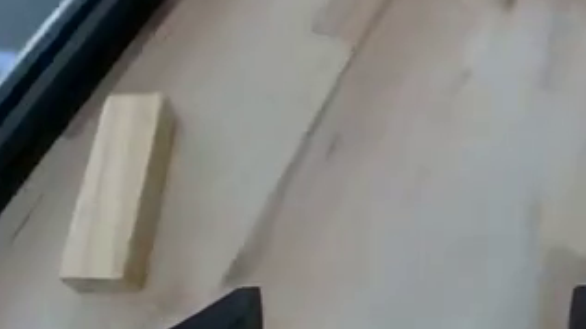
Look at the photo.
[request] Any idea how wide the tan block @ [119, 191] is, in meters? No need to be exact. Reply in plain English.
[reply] The tan block @ [119, 191] measures 0.03 meters across.
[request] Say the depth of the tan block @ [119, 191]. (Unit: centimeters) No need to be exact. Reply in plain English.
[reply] Along the camera's viewing axis, the tan block @ [119, 191] is 22 centimeters out.
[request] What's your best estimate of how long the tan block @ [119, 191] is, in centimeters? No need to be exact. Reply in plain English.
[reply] The estimate for the length of the tan block @ [119, 191] is 8 centimeters.
